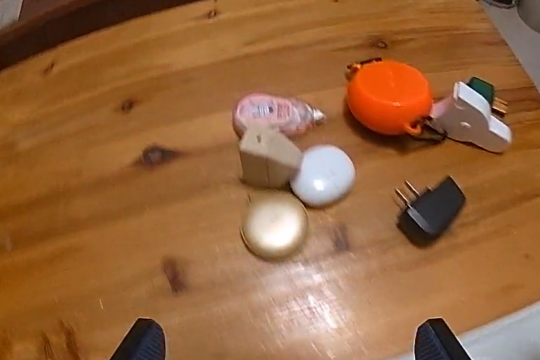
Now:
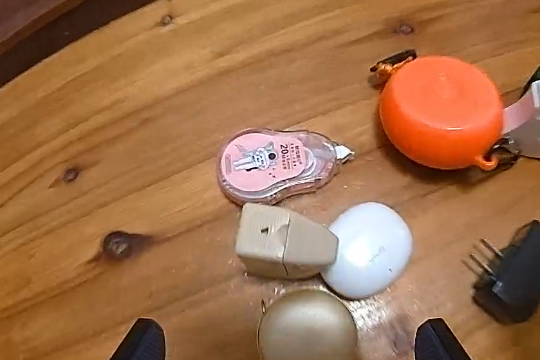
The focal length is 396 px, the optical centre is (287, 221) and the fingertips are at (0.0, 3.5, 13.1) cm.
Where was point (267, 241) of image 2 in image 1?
[258, 146]
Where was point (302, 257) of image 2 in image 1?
[277, 156]
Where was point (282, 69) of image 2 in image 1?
[289, 59]
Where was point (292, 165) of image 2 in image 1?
[283, 116]
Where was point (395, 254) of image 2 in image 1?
[342, 180]
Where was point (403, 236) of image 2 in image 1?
[350, 170]
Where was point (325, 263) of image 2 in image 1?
[292, 168]
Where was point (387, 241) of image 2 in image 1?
[337, 170]
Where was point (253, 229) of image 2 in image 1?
[250, 137]
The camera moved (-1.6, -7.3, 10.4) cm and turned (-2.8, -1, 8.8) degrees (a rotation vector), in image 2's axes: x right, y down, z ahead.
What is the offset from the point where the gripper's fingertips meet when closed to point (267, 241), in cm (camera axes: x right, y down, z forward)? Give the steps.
Match in image 1: (258, 146)
Lens distortion: small
With the camera's turn undone = (258, 146) rotated by (2.8, 1, -8.8) degrees = (252, 131)
Disparity in y = 131 - 241 = -110 px
Pixels from centre = 131 - 221 = -90 px
Depth = (focal length * move down - pixels from centre * move ahead) / disparity = (396 * (-7.3) - (-90) * 10.4) / (-110) = (-2890.8 - (-936)) / (-110) = -1954.8 / (-110) = 17.8 cm
Right of the camera = (x - centre x) * depth / focal length = (267 - 287) * 17.8 / 396 = -0.9 cm
Down from the camera = (y - centre y) * depth / focal length = (241 - 221) * 17.8 / 396 = 0.9 cm
Offset = (right, down, depth) - fingertips = (-0.9, 0.9, 17.8) - (0.0, 3.5, 13.1) = (-0.9, -2.6, 4.7) cm
Between the fingers? no
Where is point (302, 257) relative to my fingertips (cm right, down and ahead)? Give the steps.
Match in image 1: (277, 156)
Lens distortion: small
With the camera's turn undone = (277, 156) rotated by (2.8, 1, -8.8) degrees = (272, 138)
Disparity in y = 138 - 257 = -119 px
Pixels from centre = 138 - 221 = -83 px
Depth = (focal length * move down - pixels from centre * move ahead) / disparity = (396 * (-7.3) - (-83) * 10.4) / (-119) = (-2890.8 - (-863.2)) / (-119) = -2027.6 / (-119) = 17.0 cm
Right of the camera = (x - centre x) * depth / focal length = (302 - 287) * 17.0 / 396 = 0.6 cm
Down from the camera = (y - centre y) * depth / focal length = (257 - 221) * 17.0 / 396 = 1.5 cm
Offset = (right, down, depth) - fingertips = (0.6, 1.5, 17.0) - (0.0, 3.5, 13.1) = (0.6, -2.0, 3.9) cm
Between the fingers? no
